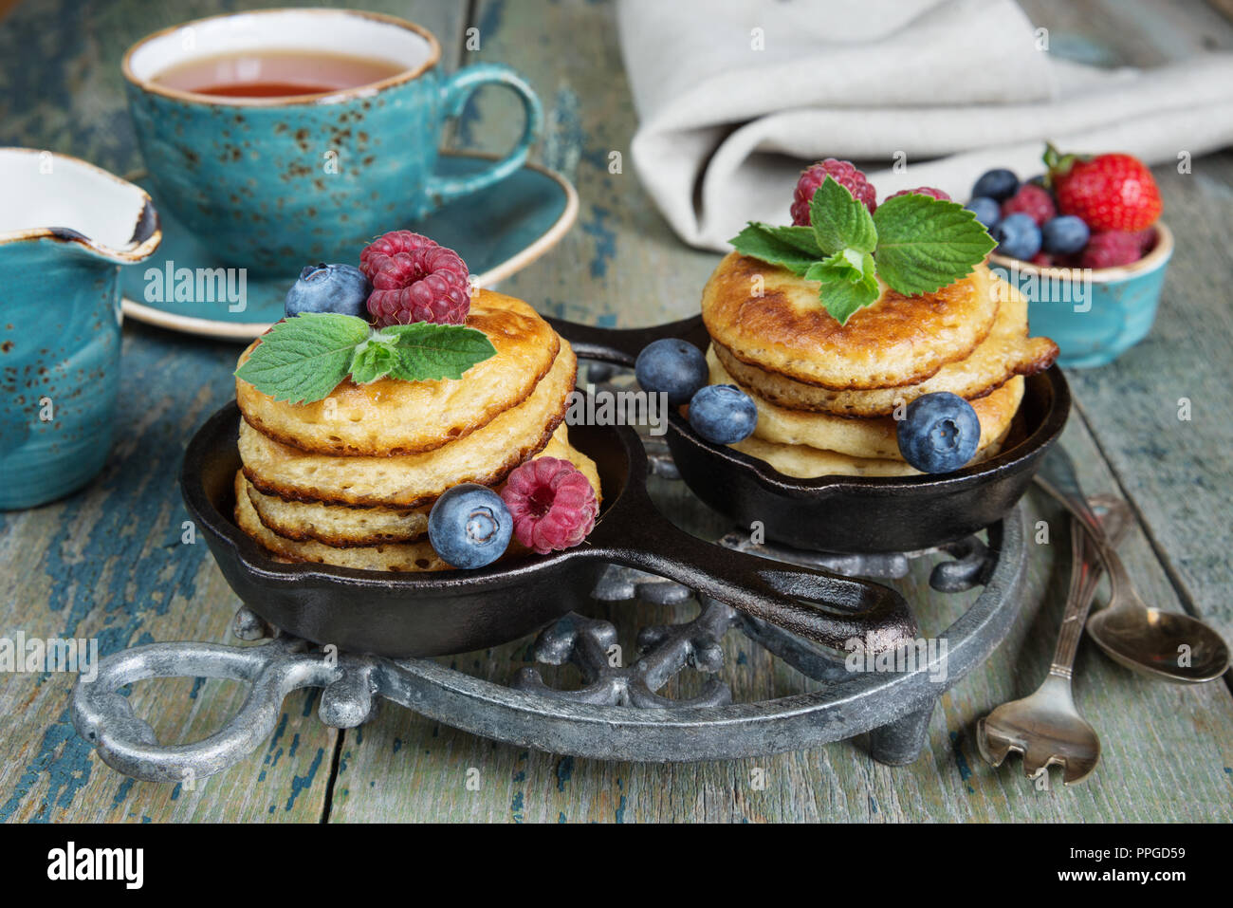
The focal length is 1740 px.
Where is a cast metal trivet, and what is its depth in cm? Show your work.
Position in the image: (605, 689)
Opposite edges: (73, 718), (1005, 629)
Size in the image = sqrt((1005 - 73)**2 + (718 - 629)**2) = 936 px
Actual size ~ 18.8 cm
Distance from the camera = focal length * actual size / size in the image = 1740 * 18.8 / 936 = 34.9 cm
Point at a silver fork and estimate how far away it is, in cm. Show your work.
Position in the image: (1053, 699)
Opposite edges: (1028, 776), (1110, 495)
Size in the image = sqrt((1110 - 1028)**2 + (776 - 495)**2) = 293 px
Actual size ~ 6.2 cm
Distance from the camera = focal length * actual size / size in the image = 1740 * 6.2 / 293 = 36.8 cm
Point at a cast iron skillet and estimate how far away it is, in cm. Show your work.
Position in the image: (521, 582)
Opposite edges: (210, 546), (900, 596)
Size in the image = sqrt((900 - 210)**2 + (596 - 546)**2) = 692 px
Actual size ~ 13.6 cm
Distance from the camera = focal length * actual size / size in the image = 1740 * 13.6 / 692 = 34.2 cm
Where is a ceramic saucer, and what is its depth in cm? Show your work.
Position in the image: (454, 226)
Opposite edges: (124, 304), (576, 204)
Size in the image = sqrt((576 - 124)**2 + (304 - 204)**2) = 463 px
Actual size ~ 13.8 cm
Distance from the camera = focal length * actual size / size in the image = 1740 * 13.8 / 463 = 51.9 cm
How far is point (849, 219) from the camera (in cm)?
37.5
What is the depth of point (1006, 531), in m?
0.391
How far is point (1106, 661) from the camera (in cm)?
39.1
